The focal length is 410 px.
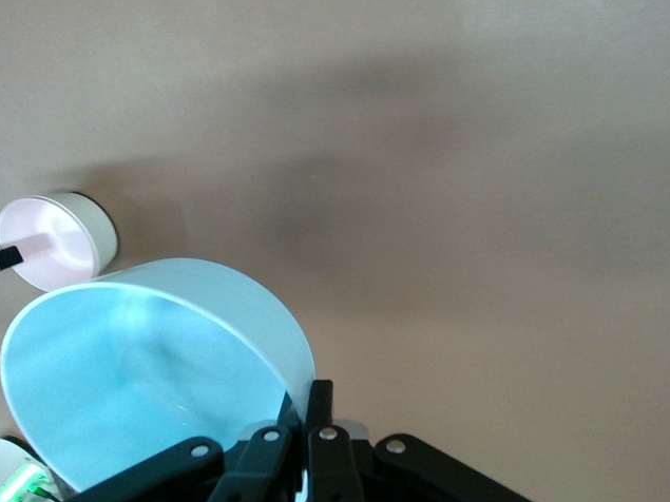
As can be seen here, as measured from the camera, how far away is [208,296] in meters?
0.13

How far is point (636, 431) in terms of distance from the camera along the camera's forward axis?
1.329 feet

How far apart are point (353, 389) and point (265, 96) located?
35.1 centimetres

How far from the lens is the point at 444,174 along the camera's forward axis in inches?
14.05

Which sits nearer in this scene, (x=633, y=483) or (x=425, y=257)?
(x=425, y=257)

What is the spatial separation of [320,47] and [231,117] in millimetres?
112

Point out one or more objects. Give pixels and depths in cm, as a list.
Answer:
- white bowl [94,228]: 47.5 cm

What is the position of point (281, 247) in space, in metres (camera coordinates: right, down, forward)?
(-0.059, -0.004, 0.448)

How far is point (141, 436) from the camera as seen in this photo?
7.01 inches

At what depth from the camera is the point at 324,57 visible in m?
0.35

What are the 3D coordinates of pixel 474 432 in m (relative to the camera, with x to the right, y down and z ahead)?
(0.163, 0.213, 0.473)

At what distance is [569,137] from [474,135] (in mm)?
71

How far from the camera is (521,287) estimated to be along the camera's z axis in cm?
37.9

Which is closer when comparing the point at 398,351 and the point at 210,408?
the point at 210,408

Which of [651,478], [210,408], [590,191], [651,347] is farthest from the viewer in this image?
[651,478]

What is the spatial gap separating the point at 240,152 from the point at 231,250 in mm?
118

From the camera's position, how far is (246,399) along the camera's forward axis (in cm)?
19.2

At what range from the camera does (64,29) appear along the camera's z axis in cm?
41.6
